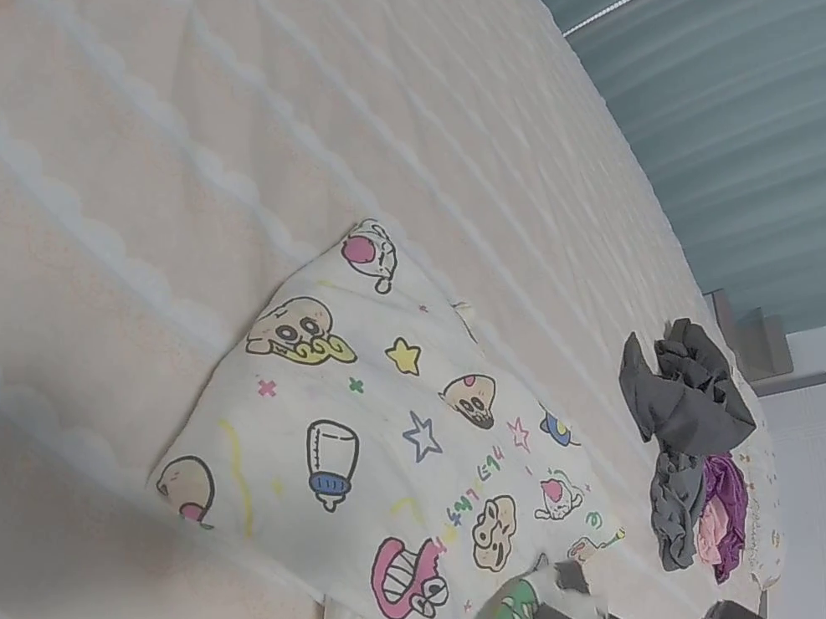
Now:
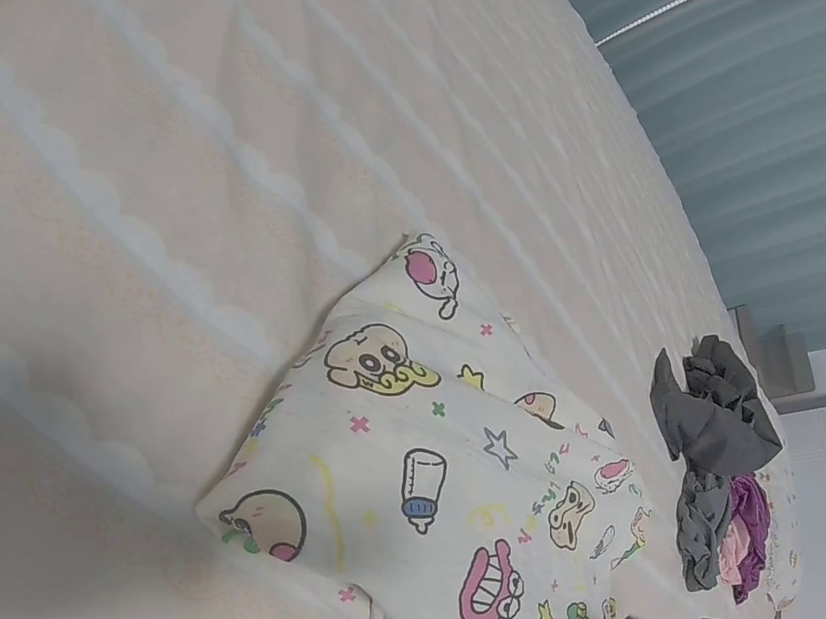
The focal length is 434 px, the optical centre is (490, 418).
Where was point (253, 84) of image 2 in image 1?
[207, 89]
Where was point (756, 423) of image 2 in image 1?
[729, 404]
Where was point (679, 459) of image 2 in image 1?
[652, 440]
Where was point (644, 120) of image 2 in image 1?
[615, 108]
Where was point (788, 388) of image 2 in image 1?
[768, 370]
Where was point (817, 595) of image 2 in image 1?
[802, 574]
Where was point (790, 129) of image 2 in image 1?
[760, 113]
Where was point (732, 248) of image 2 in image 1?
[707, 233]
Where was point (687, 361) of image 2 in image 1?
[659, 345]
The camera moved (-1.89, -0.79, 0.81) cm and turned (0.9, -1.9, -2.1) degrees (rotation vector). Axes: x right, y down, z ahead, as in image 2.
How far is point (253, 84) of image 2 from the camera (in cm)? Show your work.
In image 1: (207, 89)
Lens distortion: too large to triangulate
Depth by eye ≈ 18.9 cm
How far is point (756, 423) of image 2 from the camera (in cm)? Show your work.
In image 1: (729, 404)
Lens distortion: too large to triangulate
Depth by eye ≈ 66.7 cm
